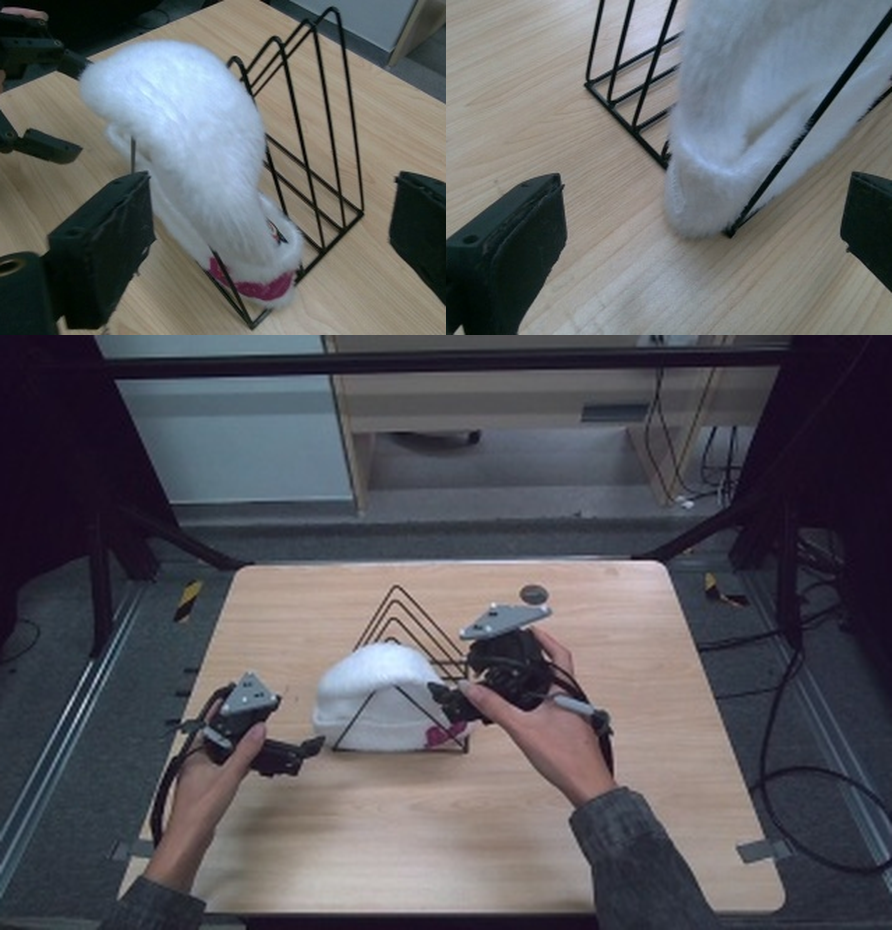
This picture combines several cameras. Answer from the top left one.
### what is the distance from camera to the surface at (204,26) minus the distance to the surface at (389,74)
79 millimeters.

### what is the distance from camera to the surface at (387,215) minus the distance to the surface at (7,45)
51 millimeters.

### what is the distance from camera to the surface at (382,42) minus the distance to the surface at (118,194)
1229 millimeters.

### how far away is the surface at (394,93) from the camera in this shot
407 millimeters.

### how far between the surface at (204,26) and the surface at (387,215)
409 millimeters.

